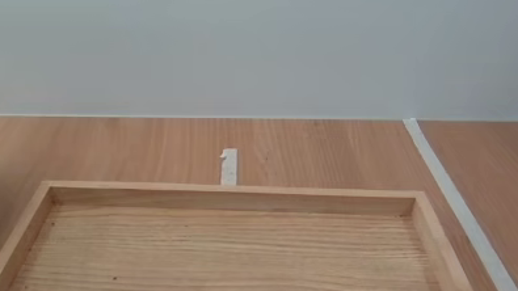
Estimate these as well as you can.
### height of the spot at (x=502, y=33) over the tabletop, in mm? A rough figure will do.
about 80 millimetres

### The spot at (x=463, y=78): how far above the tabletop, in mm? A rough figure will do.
about 40 millimetres

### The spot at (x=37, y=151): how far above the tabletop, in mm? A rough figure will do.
about 0 millimetres

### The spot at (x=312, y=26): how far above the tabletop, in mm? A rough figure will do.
about 85 millimetres

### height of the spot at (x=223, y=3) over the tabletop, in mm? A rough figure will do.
about 104 millimetres

